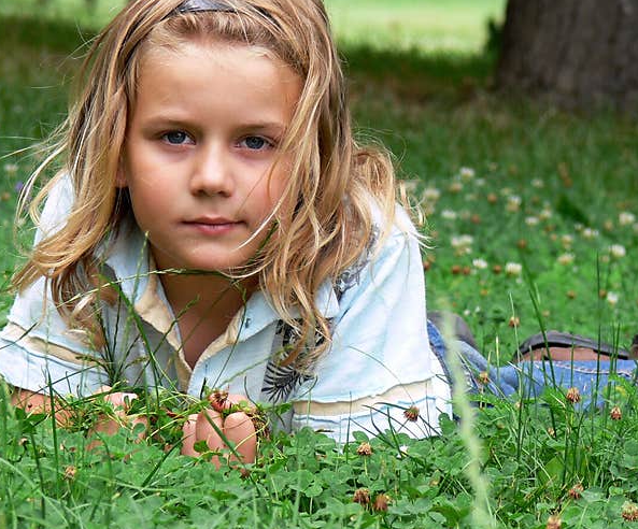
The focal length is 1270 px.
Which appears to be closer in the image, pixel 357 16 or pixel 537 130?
pixel 537 130

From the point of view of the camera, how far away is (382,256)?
3.28 meters

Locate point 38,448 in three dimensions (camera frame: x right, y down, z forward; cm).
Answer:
(-55, 36, 253)

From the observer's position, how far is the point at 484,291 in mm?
4569

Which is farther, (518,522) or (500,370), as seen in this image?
(500,370)

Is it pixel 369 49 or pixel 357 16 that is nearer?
pixel 369 49

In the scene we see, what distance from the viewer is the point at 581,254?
5.32 metres

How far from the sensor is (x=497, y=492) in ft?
8.52

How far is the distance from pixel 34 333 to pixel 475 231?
270cm

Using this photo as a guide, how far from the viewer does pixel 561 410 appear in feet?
9.43

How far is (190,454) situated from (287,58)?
0.97m

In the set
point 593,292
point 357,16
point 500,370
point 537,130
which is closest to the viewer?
point 500,370

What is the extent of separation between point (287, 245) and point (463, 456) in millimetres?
674

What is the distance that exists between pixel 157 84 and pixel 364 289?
73cm

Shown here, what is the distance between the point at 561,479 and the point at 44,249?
1384 mm

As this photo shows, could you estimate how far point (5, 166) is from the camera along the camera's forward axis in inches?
215

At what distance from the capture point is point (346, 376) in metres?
3.16

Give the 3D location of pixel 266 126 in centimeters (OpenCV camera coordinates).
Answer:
(-12, -32, 295)

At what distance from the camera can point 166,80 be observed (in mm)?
2949

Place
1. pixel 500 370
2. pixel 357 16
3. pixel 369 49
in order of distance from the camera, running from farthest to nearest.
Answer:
pixel 357 16
pixel 369 49
pixel 500 370

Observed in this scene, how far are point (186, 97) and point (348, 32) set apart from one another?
16.2 metres

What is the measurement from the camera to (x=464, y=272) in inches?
188

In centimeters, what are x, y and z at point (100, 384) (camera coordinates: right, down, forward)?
(-54, 30, 318)
